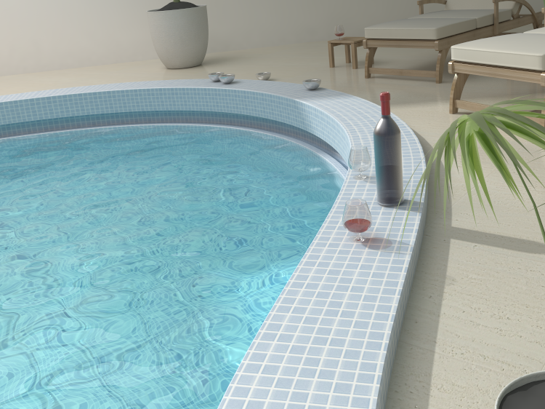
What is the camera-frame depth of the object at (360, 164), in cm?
280.7
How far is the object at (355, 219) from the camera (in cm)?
219.5
